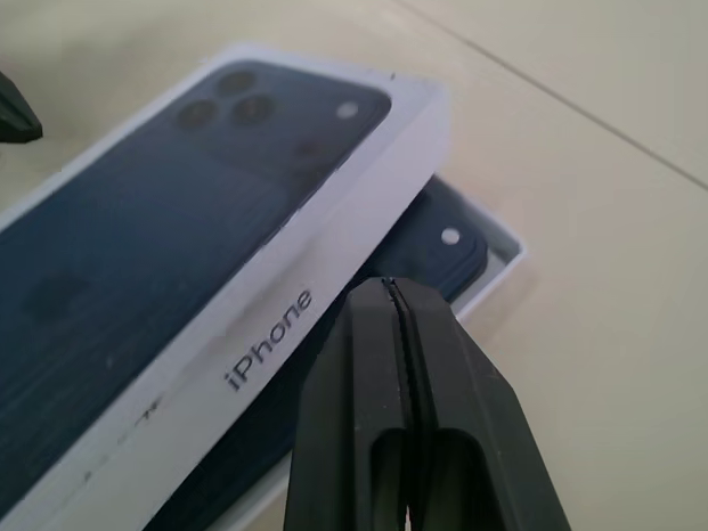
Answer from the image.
The surface at (472, 345) appears at a camera distance of 7.1 cm.
The surface at (243, 221) is at a depth of 11.4 cm.
Of the surface at (7, 222) and the surface at (225, 286), the one nearer the lens is the surface at (225, 286).
The estimated depth of the surface at (89, 480) from the camera is 8.4 cm.
The surface at (8, 391) and the surface at (225, 286) sit about 5.3 cm from each other.
The surface at (87, 478) appears at a camera distance of 8.5 cm.
